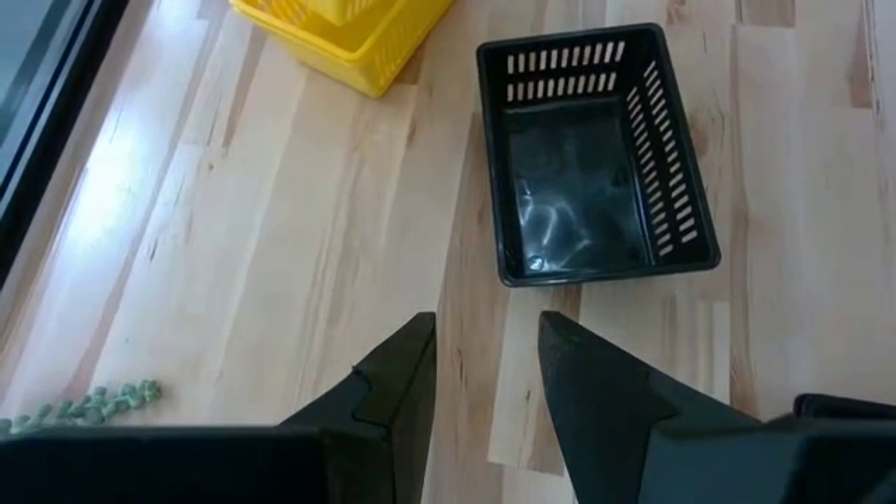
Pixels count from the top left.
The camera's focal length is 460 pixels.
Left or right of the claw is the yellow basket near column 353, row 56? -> left
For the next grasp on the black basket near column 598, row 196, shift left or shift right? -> right
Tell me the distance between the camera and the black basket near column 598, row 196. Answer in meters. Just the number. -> 0.30
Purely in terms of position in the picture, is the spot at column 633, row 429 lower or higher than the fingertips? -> lower
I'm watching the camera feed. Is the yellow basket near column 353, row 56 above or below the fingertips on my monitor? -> above
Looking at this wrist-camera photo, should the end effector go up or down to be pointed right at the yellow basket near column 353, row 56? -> up
